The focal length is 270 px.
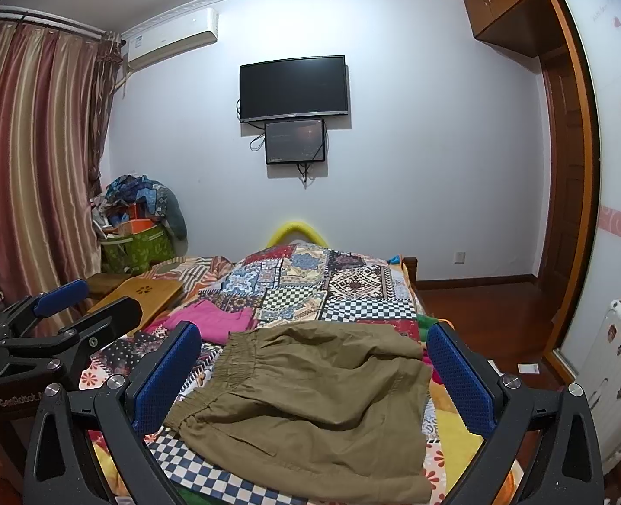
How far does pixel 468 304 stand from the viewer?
5.347 feet

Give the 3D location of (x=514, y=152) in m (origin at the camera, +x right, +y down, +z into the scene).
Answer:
(1.587, -0.781, 1.519)

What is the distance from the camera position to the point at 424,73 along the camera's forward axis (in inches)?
56.28

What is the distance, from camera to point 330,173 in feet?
5.668

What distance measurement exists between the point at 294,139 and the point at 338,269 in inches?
41.43

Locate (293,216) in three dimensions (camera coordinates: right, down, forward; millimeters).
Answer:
(-119, -253, 1846)

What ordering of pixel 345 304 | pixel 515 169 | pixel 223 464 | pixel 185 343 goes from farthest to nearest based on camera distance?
pixel 515 169 > pixel 345 304 > pixel 223 464 > pixel 185 343

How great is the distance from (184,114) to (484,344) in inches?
99.05

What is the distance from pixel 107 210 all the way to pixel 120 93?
110.0cm

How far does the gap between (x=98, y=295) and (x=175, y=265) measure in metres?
0.474

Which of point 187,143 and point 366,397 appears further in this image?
point 187,143

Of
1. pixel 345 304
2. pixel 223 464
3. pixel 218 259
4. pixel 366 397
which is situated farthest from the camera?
pixel 218 259

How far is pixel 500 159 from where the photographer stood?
1557 mm

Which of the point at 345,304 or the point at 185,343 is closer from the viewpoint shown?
the point at 185,343

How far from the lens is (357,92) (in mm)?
1529

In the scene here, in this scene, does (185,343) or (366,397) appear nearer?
(185,343)

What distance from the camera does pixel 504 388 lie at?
6.1cm

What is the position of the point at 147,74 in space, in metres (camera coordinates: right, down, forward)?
(-1.371, -1.488, 1.548)

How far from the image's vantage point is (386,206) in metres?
1.767

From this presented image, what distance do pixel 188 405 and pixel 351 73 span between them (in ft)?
6.235

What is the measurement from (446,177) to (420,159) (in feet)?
0.785

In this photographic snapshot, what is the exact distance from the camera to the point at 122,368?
430mm

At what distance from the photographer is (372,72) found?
57.87 inches
